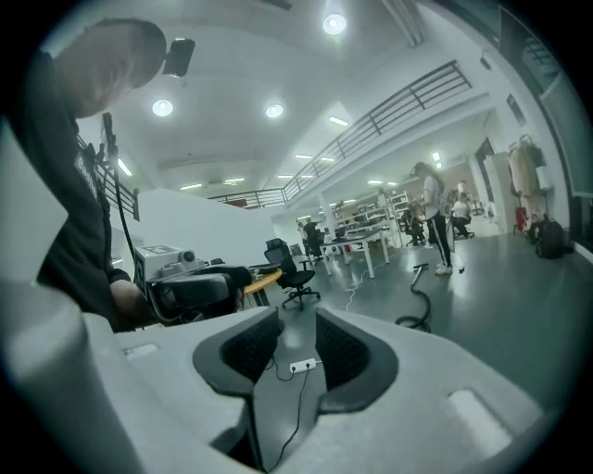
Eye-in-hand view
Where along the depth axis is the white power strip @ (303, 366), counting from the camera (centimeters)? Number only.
92.8
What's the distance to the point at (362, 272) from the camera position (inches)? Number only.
105.4
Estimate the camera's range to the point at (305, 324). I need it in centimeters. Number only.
160.0
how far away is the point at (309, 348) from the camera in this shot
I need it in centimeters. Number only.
116.3
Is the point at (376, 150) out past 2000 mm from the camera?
Yes.
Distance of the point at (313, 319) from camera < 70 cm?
No.
